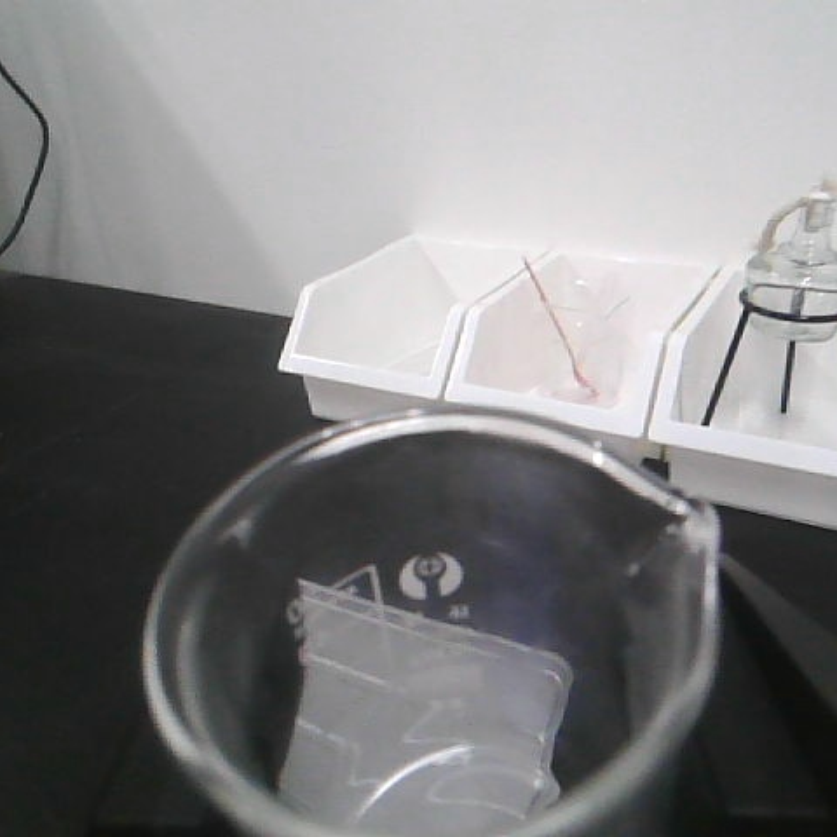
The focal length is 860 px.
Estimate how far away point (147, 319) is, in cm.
101.1
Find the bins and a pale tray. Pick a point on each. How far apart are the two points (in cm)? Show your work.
Bins: at (600, 374), depth ≈ 74.7 cm
Pale tray: at (428, 715), depth ≈ 12.4 cm
Gap across the image ≈ 14.1 cm
Depth gap = 74.7 − 12.4 = 62.3 cm
Total distance = √(gap across the image² + depth gap²) = √(14.1² + 62.3²) = 63.9 cm
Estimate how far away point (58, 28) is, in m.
0.99
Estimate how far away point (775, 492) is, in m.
0.58
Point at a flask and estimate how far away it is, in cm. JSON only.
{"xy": [801, 269], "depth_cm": 59.7}
